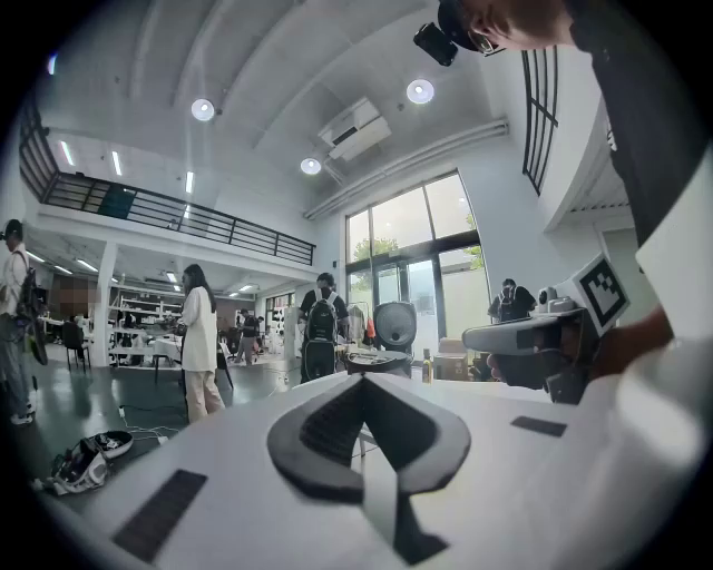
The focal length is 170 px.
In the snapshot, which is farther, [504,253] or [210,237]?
[210,237]

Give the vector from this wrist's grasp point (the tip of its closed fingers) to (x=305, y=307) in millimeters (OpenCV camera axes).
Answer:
(-629, 163, 1734)

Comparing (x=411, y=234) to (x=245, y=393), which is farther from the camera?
(x=411, y=234)

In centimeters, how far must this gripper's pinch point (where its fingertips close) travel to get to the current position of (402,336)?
85.3

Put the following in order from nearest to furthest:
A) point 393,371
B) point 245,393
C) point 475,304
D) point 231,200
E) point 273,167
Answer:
point 393,371, point 245,393, point 475,304, point 231,200, point 273,167

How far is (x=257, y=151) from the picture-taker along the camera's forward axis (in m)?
3.740

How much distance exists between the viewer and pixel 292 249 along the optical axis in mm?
4930

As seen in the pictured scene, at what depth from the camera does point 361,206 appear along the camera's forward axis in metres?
4.849

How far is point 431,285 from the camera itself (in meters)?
3.481

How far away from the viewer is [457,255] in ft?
10.546

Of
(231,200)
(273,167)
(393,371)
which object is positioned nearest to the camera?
(393,371)

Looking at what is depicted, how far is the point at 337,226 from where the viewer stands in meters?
5.110

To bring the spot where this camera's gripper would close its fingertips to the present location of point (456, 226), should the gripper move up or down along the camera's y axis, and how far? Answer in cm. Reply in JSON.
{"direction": "up", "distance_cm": 140.2}

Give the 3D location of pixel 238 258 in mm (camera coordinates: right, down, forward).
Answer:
(-2936, -725, 3511)

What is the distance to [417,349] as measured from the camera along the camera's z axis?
3.484 metres

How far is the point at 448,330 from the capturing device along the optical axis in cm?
313.6

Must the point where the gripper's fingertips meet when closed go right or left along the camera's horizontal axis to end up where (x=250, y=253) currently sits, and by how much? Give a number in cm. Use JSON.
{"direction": "left", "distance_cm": 273.6}

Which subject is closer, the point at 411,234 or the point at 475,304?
the point at 475,304

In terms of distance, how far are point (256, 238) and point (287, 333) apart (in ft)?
10.609

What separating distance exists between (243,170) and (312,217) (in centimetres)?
266.9

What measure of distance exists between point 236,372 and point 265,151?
607.1cm

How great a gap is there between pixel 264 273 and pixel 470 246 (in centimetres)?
509.0

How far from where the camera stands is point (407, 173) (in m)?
3.734

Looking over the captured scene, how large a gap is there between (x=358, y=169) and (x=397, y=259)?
121.69 inches

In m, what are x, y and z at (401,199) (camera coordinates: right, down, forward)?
(1.107, -2.415, 4.174)

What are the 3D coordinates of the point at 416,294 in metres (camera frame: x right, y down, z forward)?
(1.246, 0.129, 3.673)

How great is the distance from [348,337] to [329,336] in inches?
88.08
